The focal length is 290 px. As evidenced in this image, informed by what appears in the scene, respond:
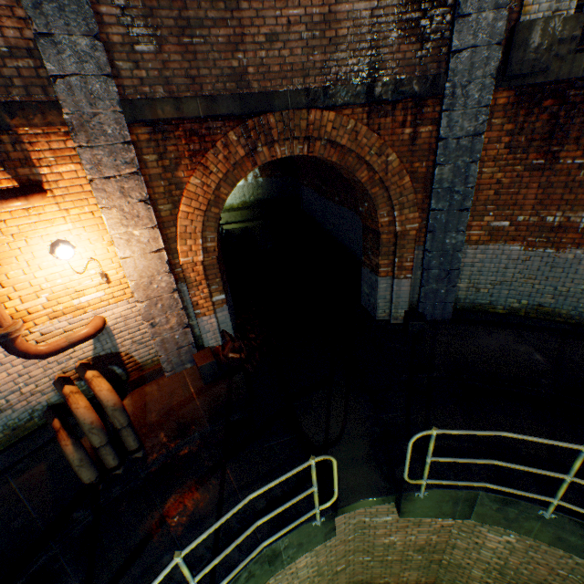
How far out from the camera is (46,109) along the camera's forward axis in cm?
355

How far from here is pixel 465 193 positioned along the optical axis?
5082mm

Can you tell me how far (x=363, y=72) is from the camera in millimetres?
4609

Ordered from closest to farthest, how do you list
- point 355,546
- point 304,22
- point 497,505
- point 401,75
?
point 497,505, point 304,22, point 401,75, point 355,546

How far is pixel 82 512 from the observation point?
3.91m

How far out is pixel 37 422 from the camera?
14.7 ft

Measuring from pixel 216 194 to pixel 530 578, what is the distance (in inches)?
318

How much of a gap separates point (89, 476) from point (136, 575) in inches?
54.2

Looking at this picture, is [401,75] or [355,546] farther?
[355,546]

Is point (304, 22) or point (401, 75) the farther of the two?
point (401, 75)

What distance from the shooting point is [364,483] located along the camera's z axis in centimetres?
444

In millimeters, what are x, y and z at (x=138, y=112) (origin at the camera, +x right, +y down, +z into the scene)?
(-2123, -2475, 4031)

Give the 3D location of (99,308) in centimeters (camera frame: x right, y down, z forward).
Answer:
(-308, 27, 468)

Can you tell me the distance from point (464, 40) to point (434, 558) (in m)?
8.59

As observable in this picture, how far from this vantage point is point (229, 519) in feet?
12.4

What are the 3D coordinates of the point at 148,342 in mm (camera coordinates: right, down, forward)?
(-2632, 927, 5348)

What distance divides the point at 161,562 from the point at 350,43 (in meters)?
7.45

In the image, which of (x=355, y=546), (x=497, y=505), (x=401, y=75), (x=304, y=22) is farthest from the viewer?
(x=355, y=546)

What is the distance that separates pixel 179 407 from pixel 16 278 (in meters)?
3.11

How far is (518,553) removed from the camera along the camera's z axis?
4504 millimetres

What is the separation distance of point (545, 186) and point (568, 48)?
1.84 metres

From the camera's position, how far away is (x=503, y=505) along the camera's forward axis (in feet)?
12.5
